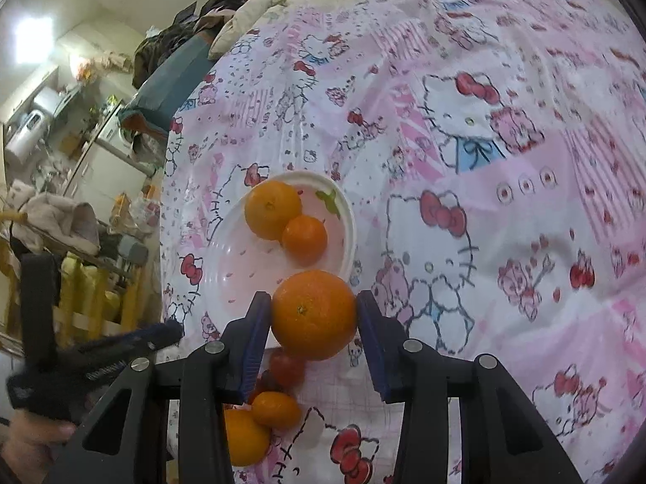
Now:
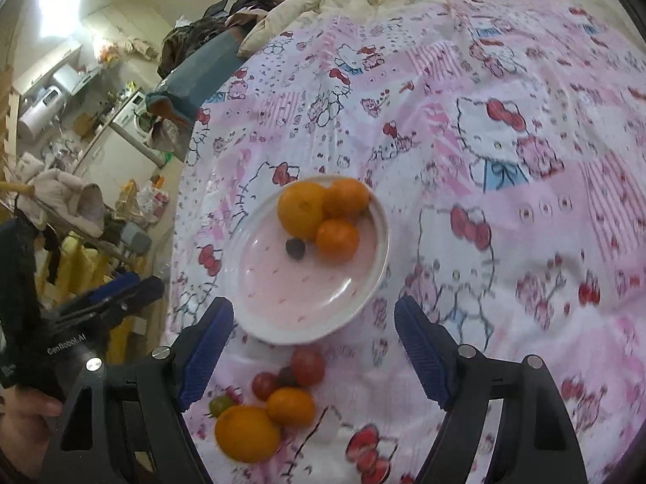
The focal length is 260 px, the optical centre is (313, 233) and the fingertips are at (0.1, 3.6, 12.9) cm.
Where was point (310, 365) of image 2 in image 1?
[290, 367]
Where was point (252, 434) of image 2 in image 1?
[242, 438]
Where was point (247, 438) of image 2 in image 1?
[238, 442]
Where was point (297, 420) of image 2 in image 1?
[282, 423]
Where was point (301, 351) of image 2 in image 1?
[279, 354]
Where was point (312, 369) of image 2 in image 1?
[292, 372]
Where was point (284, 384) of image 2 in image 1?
[266, 388]
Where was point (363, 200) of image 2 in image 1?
[328, 195]
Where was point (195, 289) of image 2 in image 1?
[180, 299]
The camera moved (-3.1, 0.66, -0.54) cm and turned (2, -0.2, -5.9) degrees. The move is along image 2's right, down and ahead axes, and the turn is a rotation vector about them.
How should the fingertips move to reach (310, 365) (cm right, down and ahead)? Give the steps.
Match in image 1: (290, 367)
Lens distortion: too large to triangulate
Depth ≈ 20.2 cm
Right of the camera ≈ -0.2 cm
Down from the camera ≈ 11.3 cm
Offset = (right, down, depth) - fingertips = (-0.2, 11.3, 20.2) - (0.1, 3.6, 12.9) = (-0.3, 7.7, 7.3) cm
Between the fingers? no
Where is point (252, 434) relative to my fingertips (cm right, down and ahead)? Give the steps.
Match in image 1: (242, 438)
Lens distortion: too large to triangulate
Depth ≈ 16.8 cm
Right of the camera ≈ -5.3 cm
Down from the camera ≈ 17.3 cm
Offset = (right, down, depth) - fingertips = (-5.3, 17.3, 16.8) - (0.1, 3.6, 12.9) = (-5.4, 13.7, 3.9) cm
Between the fingers? no
